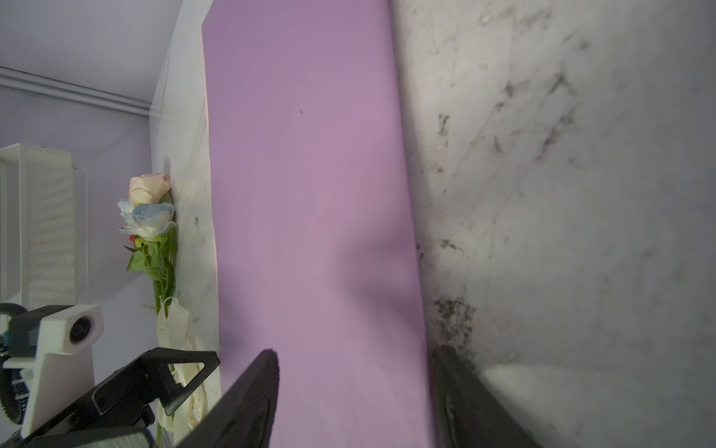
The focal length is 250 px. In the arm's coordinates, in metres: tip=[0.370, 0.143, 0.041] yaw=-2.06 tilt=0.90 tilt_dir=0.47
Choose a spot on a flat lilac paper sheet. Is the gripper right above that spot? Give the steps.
Flat lilac paper sheet: pixel (310, 174)
Where the gripper would land: (387, 340)
Offset right in the picture ≈ -0.047 m
Offset up in the picture ≈ 0.072 m
Picture right, in the arm's axes = (cos(yaw), sin(yaw)) = (cos(-2.06), sin(-2.06)) = (-0.470, -0.883)
Picture up, in the arm's axes = (-sin(yaw), cos(yaw)) = (0.883, -0.470)
Move = offset right × picture right + offset up × picture up = -0.047 × (-0.470, -0.883) + 0.072 × (0.883, -0.470) = (0.086, 0.008) m
Goal = tip + move = (0.370, 0.143) + (0.086, 0.008) = (0.456, 0.151) m
Length of the move = √(0.086² + 0.008²) = 0.086 m
Lined up (within 0.02 m)? 0.086 ≥ 0.02, so no
